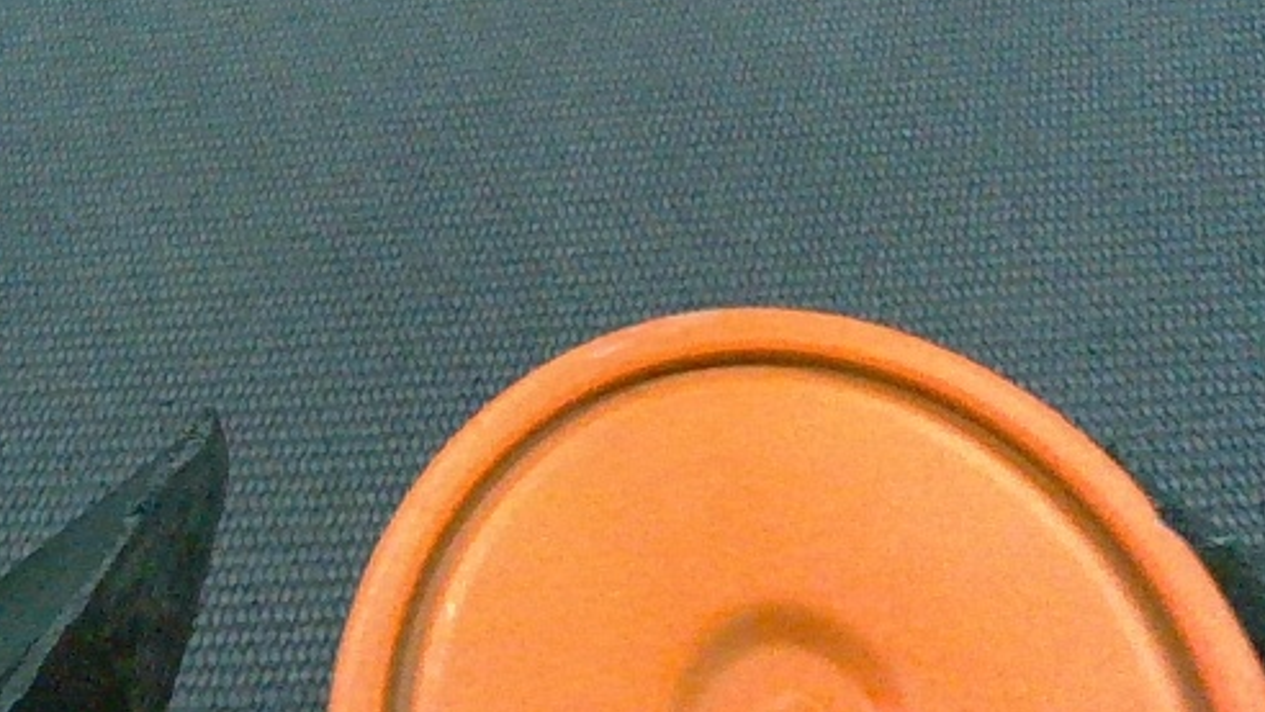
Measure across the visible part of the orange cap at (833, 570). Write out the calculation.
Actual span ≈ 5.5 cm
Edges: (368, 570), (1202, 570)
Span in pixels = 1202 - 368 = 834 px
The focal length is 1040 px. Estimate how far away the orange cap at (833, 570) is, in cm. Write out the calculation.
Distance from the camera = focal length * actual span / span in pixels = 1040 * 5.5 / 834 = 6.9 cm
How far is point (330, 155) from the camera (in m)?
0.171
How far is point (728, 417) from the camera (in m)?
0.072
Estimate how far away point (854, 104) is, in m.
0.168
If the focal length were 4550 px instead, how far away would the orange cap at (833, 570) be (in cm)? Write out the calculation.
Distance from the camera = focal length * actual span / span in pixels = 4550 * 5.5 / 834 = 30.0 cm
